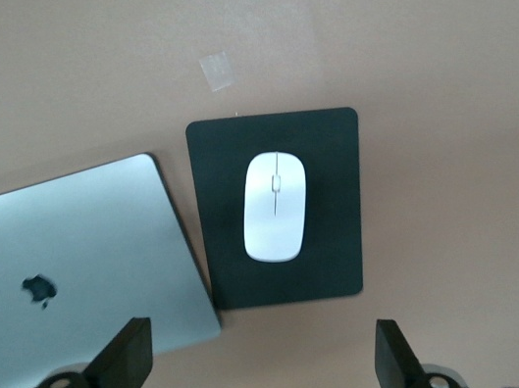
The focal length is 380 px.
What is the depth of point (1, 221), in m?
0.35
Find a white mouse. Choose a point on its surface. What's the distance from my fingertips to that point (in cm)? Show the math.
Where the fingertips would meet: at (264, 328), depth ≈ 16.4 cm
White mouse: at (276, 174), depth ≈ 36.4 cm
Forward = object depth − fingertip depth = 36.4 − 16.4 = 20.0 cm
Right of the fingertips ≈ -0.2 cm
Down from the fingertips ≈ -7.1 cm
Distance = √(forward² + right² + down²) = √(20.0² + (-0.2)² + (-7.1)²) = 21.2 cm
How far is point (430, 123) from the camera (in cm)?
37.1
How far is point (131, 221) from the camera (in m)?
0.36
